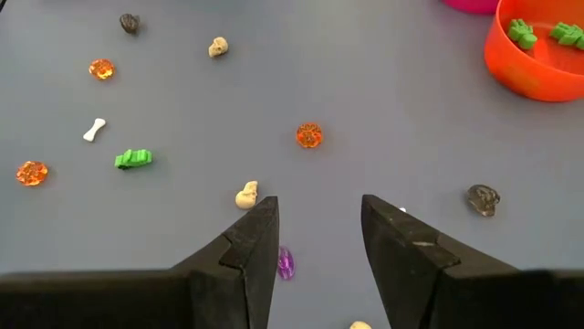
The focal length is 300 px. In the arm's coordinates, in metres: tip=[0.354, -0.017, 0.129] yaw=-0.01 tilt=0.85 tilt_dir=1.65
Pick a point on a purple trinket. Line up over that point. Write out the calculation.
Purple trinket: pixel (286, 269)
Spot straight below the gripper: (323, 268)
Gap right in the picture ~ -0.027 m
Gap up in the picture ~ 0.000 m
Picture right, in the arm's axes = (cos(yaw), sin(yaw)) = (cos(-0.01), sin(-0.01)) = (1.000, -0.010)
Picture up, in the arm's axes = (-sin(yaw), cos(yaw)) = (0.010, 1.000)
Move = gap right * picture right + gap up * picture up = -0.027 * (1.000, -0.010) + 0.000 * (0.010, 1.000) = (-0.027, 0.000) m
Goal = tip + move = (0.354, -0.017) + (-0.027, 0.000) = (0.327, -0.017) m
Length of the move = sqrt((-0.027)**2 + 0.000**2) = 0.027 m
Lined up before the move (within 0.02 m)? 0.027 >= 0.02, so no
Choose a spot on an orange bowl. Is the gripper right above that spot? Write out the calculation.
Orange bowl: pixel (540, 72)
Spot straight below the gripper: (323, 268)
Gap right in the picture ~ 0.180 m
Gap up in the picture ~ 0.138 m
Picture right, in the arm's axes = (cos(yaw), sin(yaw)) = (cos(-0.01), sin(-0.01)) = (1.000, -0.010)
Picture up, in the arm's axes = (-sin(yaw), cos(yaw)) = (0.010, 1.000)
Move = gap right * picture right + gap up * picture up = 0.180 * (1.000, -0.010) + 0.138 * (0.010, 1.000) = (0.181, 0.136) m
Goal = tip + move = (0.354, -0.017) + (0.181, 0.136) = (0.535, 0.119) m
Length of the move = sqrt(0.181**2 + 0.136**2) = 0.226 m
Lined up (within 0.02 m)? 0.226 >= 0.02, so no
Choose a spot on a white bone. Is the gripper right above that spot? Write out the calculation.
White bone: pixel (100, 122)
Spot straight below the gripper: (323, 268)
Gap right in the picture ~ -0.214 m
Gap up in the picture ~ 0.140 m
Picture right, in the arm's axes = (cos(yaw), sin(yaw)) = (cos(-0.01), sin(-0.01)) = (1.000, -0.010)
Picture up, in the arm's axes = (-sin(yaw), cos(yaw)) = (0.010, 1.000)
Move = gap right * picture right + gap up * picture up = -0.214 * (1.000, -0.010) + 0.140 * (0.010, 1.000) = (-0.213, 0.142) m
Goal = tip + move = (0.354, -0.017) + (-0.213, 0.142) = (0.141, 0.125) m
Length of the move = sqrt((-0.213)**2 + 0.142**2) = 0.256 m
Lined up (within 0.02 m)? 0.256 >= 0.02, so no
